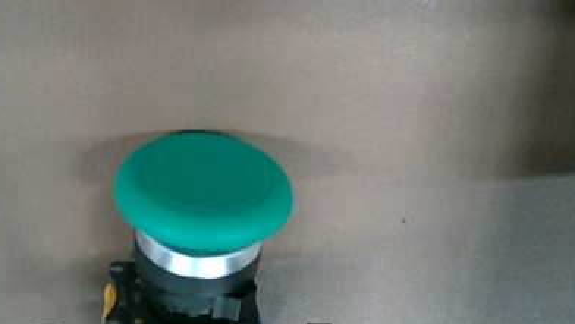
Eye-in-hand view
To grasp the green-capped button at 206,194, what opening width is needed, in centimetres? 3.7
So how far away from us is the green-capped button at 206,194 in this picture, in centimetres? 11.7
